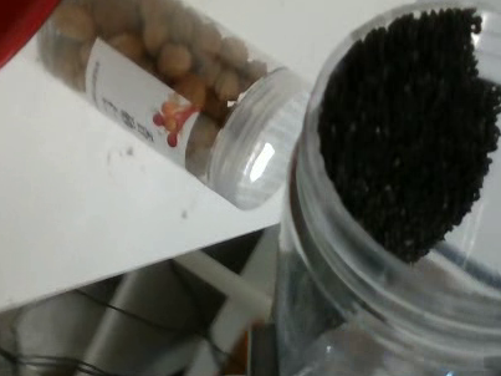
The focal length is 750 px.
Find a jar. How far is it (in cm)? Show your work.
Position in the image: (199, 96)
Opposite edges: (140, 137), (218, 25)
Size in the image = √((218 − 140)² + (137 − 25)²) = 136 px
Physical size ≈ 6.1 cm
Depth = focal length × physical size / size in the image = 750 × 6.1 / 136 = 33.6 cm
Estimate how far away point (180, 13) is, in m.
0.34
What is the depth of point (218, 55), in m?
0.32
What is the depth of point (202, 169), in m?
0.33
